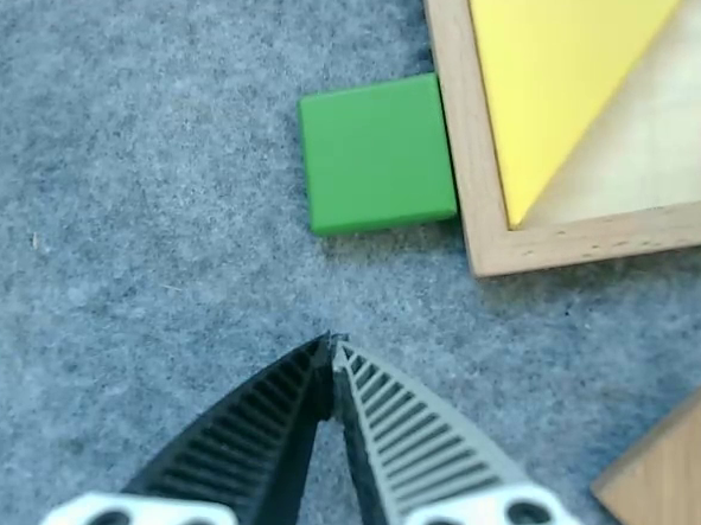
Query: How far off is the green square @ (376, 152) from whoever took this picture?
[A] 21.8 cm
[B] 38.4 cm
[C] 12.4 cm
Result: [C]
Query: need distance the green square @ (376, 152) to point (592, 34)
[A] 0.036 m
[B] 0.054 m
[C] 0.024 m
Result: [B]
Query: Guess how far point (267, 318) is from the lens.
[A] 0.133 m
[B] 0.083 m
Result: [A]
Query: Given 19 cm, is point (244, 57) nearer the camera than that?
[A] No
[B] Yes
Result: [B]
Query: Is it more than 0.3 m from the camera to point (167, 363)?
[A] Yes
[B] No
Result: [B]
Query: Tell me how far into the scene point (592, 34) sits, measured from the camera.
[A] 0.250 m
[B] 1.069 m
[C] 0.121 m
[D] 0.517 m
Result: [C]
